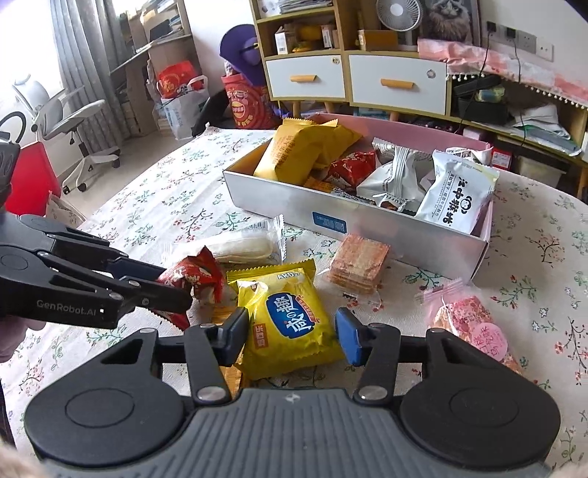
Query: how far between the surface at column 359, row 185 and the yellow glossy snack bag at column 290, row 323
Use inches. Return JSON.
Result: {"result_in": 6.4}
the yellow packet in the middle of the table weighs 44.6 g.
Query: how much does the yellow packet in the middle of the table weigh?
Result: 44.6 g
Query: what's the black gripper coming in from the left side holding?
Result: it's holding a small shiny red wrapped packet.
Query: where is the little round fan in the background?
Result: it's on top of the cabinet with the white drawers.
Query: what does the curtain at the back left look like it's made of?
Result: it looks like it's made of grey fabric.
